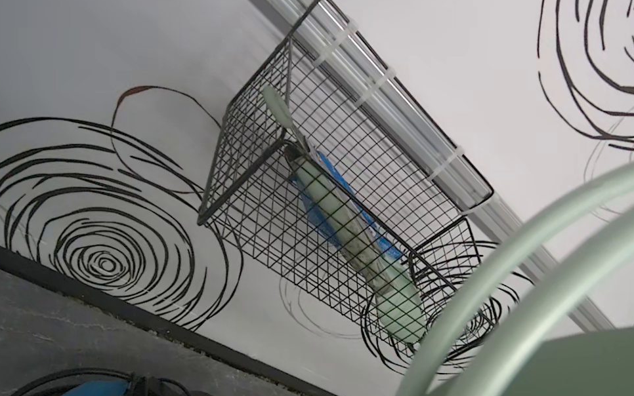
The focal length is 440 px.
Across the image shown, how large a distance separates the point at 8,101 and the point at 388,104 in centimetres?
36.0

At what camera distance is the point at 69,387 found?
47.1 centimetres

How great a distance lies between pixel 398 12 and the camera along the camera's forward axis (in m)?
0.408

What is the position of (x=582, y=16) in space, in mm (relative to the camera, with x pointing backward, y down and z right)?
(-398, -157, 248)

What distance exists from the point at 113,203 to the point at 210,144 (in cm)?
13.7

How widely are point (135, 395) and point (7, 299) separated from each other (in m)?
0.164

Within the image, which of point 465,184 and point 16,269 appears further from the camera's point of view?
point 16,269

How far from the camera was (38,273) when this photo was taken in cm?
56.4

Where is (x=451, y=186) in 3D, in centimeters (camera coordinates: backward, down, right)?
(-47.0, -1.0, 14.9)

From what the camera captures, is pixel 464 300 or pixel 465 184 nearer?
pixel 464 300

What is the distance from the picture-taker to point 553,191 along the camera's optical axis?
509 mm

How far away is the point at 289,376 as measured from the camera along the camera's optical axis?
0.724 m

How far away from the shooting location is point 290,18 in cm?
37.8

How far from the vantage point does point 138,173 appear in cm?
52.6

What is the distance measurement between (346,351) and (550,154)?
423 mm

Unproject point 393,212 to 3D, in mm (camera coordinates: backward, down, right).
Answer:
(-507, 17, 92)

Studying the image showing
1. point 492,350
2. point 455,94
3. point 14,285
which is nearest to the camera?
point 492,350

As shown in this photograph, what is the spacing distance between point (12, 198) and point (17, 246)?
0.208ft

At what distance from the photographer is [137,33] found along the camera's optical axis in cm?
44.1

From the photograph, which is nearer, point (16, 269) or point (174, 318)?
point (16, 269)

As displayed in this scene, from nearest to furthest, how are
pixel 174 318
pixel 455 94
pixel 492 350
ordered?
pixel 492 350 → pixel 455 94 → pixel 174 318

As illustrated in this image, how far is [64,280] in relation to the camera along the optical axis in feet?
1.902

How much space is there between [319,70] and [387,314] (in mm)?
207
